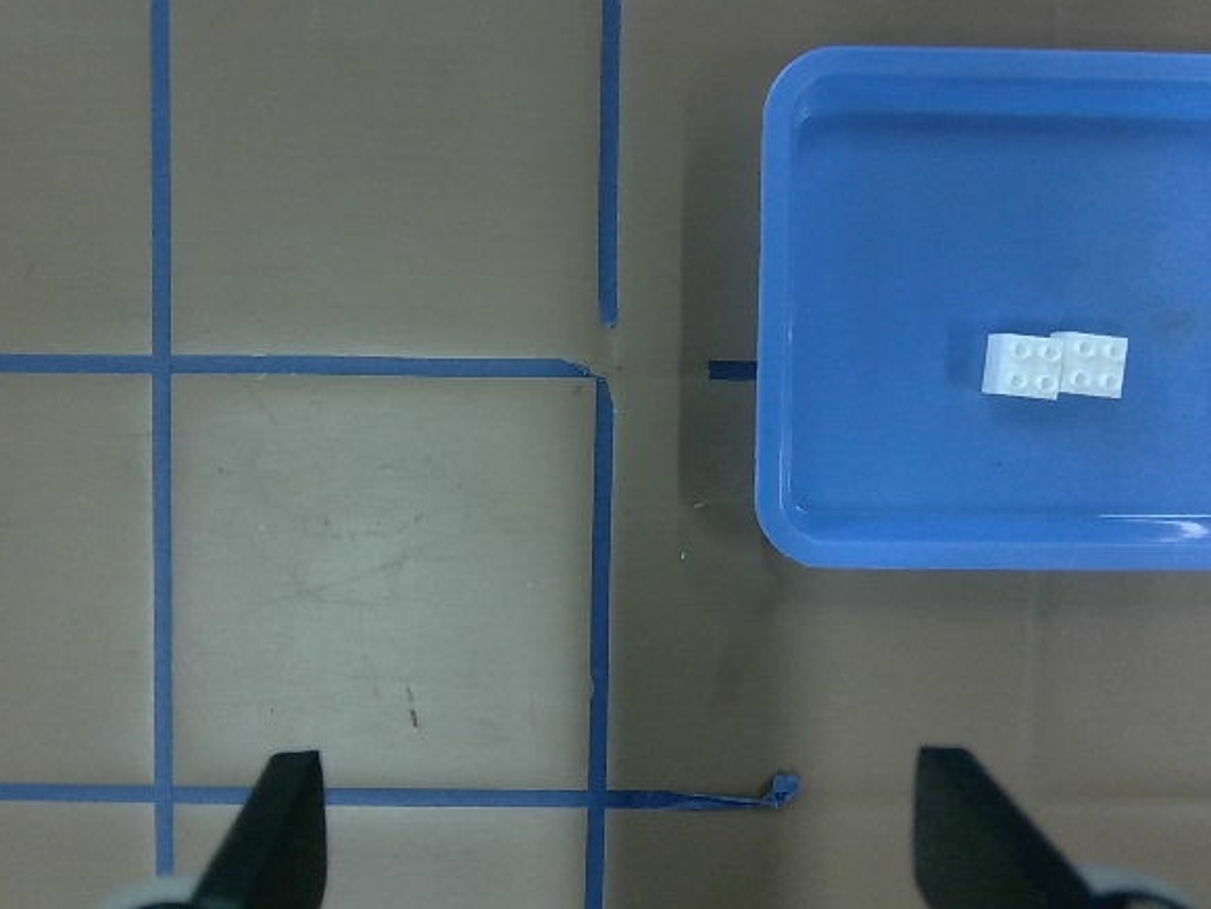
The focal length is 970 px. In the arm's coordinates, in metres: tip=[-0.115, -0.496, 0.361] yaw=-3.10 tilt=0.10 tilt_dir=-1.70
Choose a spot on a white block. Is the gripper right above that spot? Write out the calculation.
White block: pixel (1024, 365)
Going straight down, the gripper lands at: (567, 510)
Gap right in the picture ≈ 0.239 m
Gap up in the picture ≈ 0.072 m
Picture right, in the arm's axes = (cos(yaw), sin(yaw)) = (cos(-3.10), sin(-3.10)) = (-0.999, -0.042)
Picture up, in the arm's axes = (-sin(yaw), cos(yaw)) = (0.042, -0.999)
Move = gap right * picture right + gap up * picture up = 0.239 * (-0.999, -0.042) + 0.072 * (0.042, -0.999) = (-0.236, -0.082) m
New position = tip + move = (-0.115, -0.496) + (-0.236, -0.082) = (-0.351, -0.578) m
Distance to move = sqrt((-0.236)^2 + (-0.082)^2) = 0.250 m
Lined up (within 0.02 m)? 0.250 >= 0.02, so no
